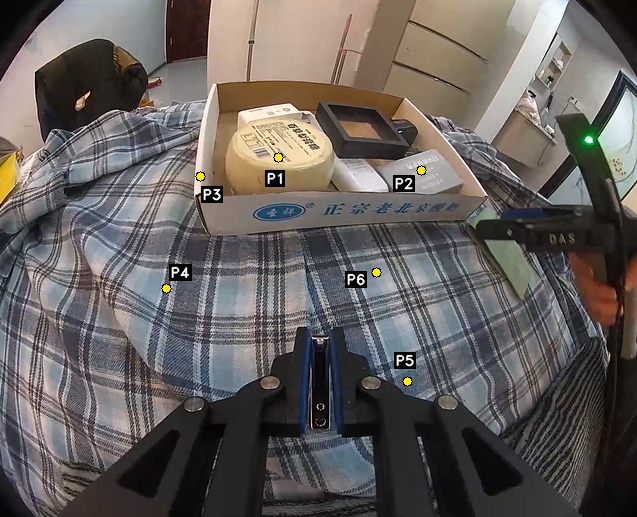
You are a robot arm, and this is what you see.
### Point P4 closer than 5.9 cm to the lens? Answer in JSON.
{"value": false}

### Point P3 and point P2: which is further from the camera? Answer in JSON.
{"value": "point P2"}

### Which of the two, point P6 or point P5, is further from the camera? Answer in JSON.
{"value": "point P6"}

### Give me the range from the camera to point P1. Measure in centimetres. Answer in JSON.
{"value_cm": 13}

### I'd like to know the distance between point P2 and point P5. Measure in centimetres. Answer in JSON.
{"value_cm": 17}

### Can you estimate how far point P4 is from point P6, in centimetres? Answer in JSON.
{"value_cm": 14}

